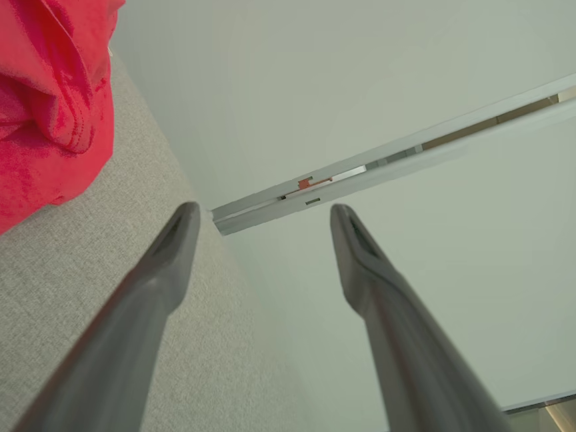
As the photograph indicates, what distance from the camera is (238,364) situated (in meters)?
0.379

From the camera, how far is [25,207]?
0.152m

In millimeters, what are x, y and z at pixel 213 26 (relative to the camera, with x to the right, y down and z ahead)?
(-146, -378, 610)

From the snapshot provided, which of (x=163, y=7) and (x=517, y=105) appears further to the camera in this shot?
(x=517, y=105)

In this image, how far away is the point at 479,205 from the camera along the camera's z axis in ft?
2.602

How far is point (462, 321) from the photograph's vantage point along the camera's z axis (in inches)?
37.50

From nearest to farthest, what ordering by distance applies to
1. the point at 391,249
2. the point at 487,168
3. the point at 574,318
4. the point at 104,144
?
the point at 104,144 → the point at 487,168 → the point at 391,249 → the point at 574,318

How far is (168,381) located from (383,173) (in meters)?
0.634

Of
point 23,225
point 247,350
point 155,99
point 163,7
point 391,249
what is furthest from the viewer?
point 391,249

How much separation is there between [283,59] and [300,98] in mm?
86

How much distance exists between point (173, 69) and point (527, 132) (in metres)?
0.759

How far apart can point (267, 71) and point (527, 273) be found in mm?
818

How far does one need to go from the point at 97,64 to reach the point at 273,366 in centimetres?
44.6

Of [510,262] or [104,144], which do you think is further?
[510,262]

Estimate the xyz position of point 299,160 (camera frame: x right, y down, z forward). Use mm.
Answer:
(26, -128, 745)

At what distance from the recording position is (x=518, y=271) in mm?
879

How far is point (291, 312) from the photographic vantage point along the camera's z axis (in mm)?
939

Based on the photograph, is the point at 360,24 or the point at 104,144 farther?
the point at 360,24

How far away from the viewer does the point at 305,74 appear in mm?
660

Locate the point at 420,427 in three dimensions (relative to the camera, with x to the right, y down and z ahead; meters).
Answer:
(0.022, 0.036, 0.058)

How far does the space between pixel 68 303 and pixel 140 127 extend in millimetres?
230

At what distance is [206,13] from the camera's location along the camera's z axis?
1.964ft

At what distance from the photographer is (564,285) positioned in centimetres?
89.8
